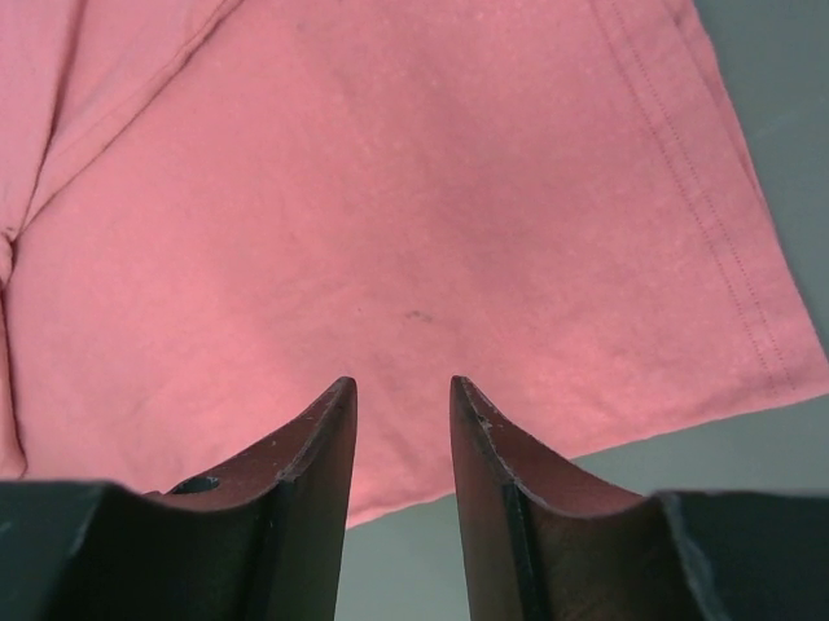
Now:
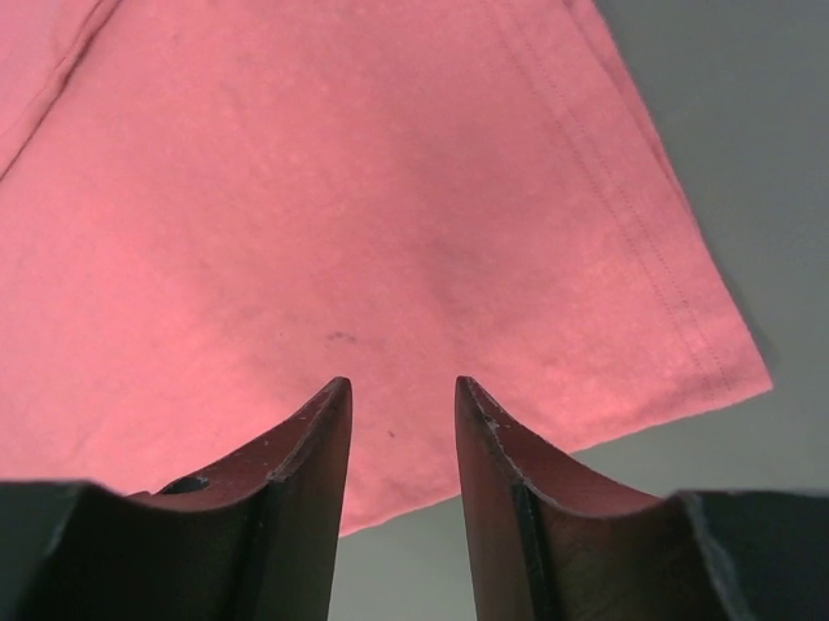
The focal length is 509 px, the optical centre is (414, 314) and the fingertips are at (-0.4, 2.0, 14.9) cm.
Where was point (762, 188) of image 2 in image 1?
out of view
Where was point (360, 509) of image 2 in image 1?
[414, 485]
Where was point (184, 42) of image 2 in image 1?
[307, 31]
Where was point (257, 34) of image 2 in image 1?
[377, 29]
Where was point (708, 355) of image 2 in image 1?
[774, 355]
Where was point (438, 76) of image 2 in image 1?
[545, 79]
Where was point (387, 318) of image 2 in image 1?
[466, 301]
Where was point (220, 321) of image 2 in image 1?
[300, 293]
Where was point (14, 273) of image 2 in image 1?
[105, 235]
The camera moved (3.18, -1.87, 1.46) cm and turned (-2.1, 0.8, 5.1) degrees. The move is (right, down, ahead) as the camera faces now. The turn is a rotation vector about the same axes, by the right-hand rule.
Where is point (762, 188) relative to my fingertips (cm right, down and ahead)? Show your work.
Match in image 1: out of view, so can't triangulate
Depth by eye ≈ 16.7 cm
Right of the camera ≈ 11.6 cm
Down from the camera ≈ -4.2 cm
Offset = (right, down, depth) - fingertips = (11.6, -4.2, 16.7) - (-0.4, 2.0, 14.9) = (12.0, -6.2, 1.8) cm
Between the fingers? no
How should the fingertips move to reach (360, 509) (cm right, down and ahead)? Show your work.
Match in image 1: (414, 485)
Lens distortion: small
With the camera's turn undone = (414, 485) rotated by (2.1, -0.8, -5.1) degrees = (421, 464)
Shift in x = 421 - 360 = 61 px
Pixels from centre = 421 - 414 = 7 px
Depth = (focal length * move right - pixels from centre * move ahead) / shift = (509 * 3.18 - 7 * 1.46) / 61 = (1618.62 - 10.22) / 61 = 1608.4 / 61 = 26.4 cm
Right of the camera = (x - centre x) * depth / focal length = (360 - 414) * 26.4 / 509 = -2.8 cm
Down from the camera = (y - centre y) * depth / focal length = (509 - 314) * 26.4 / 509 = 10.1 cm
Offset = (right, down, depth) - fingertips = (-2.8, 10.1, 26.4) - (-0.4, 2.0, 14.9) = (-2.4, 8.1, 11.5) cm
Between the fingers? no
